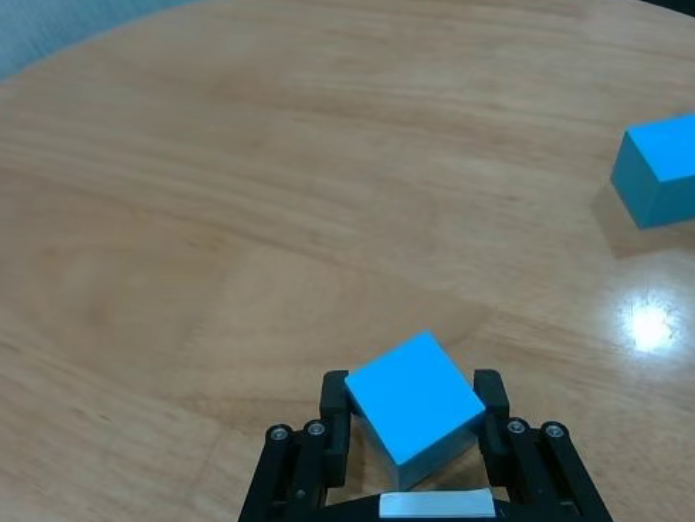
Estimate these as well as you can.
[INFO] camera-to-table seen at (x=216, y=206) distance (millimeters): 262
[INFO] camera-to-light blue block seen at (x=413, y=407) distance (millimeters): 157
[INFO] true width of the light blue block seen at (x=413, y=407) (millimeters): 30
